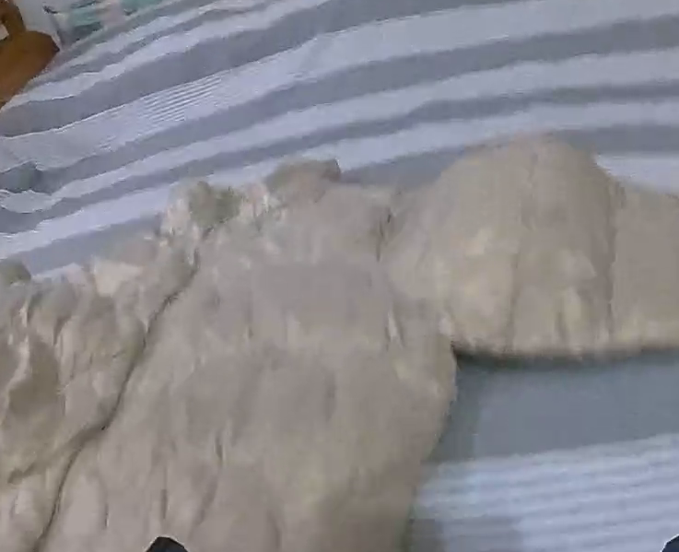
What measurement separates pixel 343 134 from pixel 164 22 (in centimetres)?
80.6

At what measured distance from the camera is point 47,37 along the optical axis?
1.627 meters

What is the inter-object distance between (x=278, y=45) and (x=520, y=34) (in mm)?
429

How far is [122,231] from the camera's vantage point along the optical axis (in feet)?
2.411

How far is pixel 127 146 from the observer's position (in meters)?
0.931

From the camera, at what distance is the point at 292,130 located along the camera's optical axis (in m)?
0.771

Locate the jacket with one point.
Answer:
(200, 441)

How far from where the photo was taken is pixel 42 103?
44.78 inches

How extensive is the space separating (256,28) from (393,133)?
1.621ft

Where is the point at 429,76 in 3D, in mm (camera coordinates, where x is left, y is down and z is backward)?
(-116, -282, -758)

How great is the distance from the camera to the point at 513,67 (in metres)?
0.713

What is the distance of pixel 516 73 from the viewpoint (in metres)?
0.702

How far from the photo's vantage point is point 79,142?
1011 mm

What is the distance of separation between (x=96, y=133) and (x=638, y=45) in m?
0.928

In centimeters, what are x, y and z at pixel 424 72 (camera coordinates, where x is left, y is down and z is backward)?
(-11.0, -29.3, -76.9)
